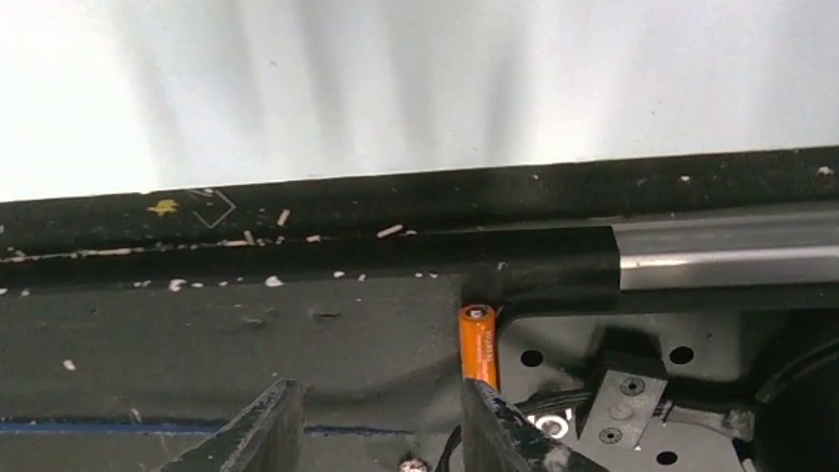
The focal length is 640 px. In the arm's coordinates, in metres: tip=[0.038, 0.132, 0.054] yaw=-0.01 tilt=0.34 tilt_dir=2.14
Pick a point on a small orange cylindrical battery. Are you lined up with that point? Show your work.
Small orange cylindrical battery: at (478, 318)
Where the gripper would land: (413, 292)
Error right in the image ≈ 0.020 m
Error up in the image ≈ -0.003 m
Image right, in the arm's axes = (cos(yaw), sin(yaw)) = (cos(-0.01), sin(-0.01)) = (1.000, -0.010)
Image up, in the arm's axes = (-sin(yaw), cos(yaw)) = (0.010, 1.000)
Move = error right × image right + error up × image up = 0.020 × (1.000, -0.010) + (-0.003) × (0.010, 1.000) = (0.020, -0.003) m
Goal = tip + move = (0.038, 0.132) + (0.020, -0.003) = (0.058, 0.129) m
Length of the move = √(0.020² + (-0.003)²) = 0.02022 m
Lined up (within 0.02 m)? 0.02022 ≥ 0.02, so no
